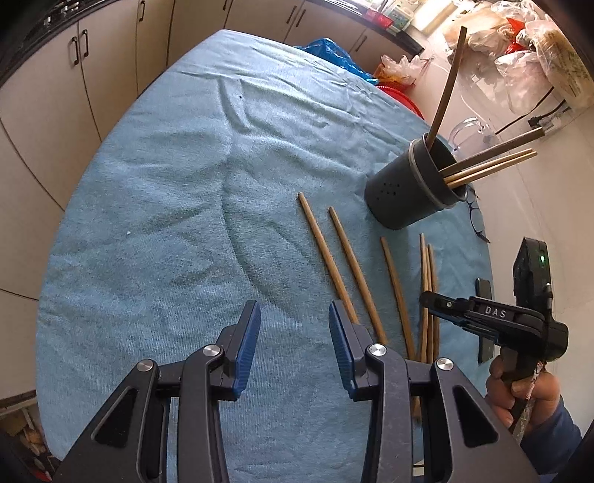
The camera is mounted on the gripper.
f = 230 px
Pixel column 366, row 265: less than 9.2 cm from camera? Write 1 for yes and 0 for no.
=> 0
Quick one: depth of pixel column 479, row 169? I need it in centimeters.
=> Estimated at 17.9 cm.
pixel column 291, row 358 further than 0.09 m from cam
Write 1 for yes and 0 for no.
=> 1
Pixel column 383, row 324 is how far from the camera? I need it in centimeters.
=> The depth is 21.3 cm.
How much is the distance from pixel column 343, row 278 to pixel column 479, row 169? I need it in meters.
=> 0.198 m or so.
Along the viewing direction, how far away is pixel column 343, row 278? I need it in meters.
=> Depth: 0.211 m.
